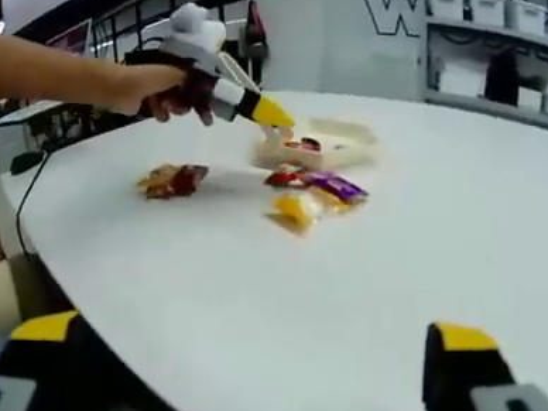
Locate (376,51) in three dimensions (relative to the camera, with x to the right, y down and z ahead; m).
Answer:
(0.457, -0.653, 1.102)

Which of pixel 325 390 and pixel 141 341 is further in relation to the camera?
pixel 141 341

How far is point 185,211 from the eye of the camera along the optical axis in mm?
319

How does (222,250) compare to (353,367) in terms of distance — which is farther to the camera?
(222,250)

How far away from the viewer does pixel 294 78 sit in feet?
8.538

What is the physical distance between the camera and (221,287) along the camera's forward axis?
212 mm

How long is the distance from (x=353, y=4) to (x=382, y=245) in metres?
2.648

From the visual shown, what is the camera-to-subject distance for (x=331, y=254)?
0.799ft

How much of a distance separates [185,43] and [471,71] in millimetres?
2294

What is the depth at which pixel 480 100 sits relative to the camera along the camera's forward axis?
5.280 ft

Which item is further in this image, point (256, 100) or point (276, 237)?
point (256, 100)

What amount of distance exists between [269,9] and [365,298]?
9.436 ft

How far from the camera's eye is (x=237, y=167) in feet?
1.424

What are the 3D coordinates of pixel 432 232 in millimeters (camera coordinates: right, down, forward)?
(156, 28, 261)

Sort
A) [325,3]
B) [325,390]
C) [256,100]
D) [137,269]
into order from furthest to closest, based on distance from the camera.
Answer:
[325,3], [256,100], [137,269], [325,390]

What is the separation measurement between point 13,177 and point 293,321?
678mm

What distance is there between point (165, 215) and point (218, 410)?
0.748 feet

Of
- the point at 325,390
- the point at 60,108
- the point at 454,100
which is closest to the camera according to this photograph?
the point at 325,390

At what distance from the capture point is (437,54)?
1.835 m

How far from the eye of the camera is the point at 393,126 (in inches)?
25.73

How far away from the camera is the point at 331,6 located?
85.51 inches

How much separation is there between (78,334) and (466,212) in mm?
358

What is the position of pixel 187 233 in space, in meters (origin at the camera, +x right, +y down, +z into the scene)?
(-0.084, 0.028, 0.279)
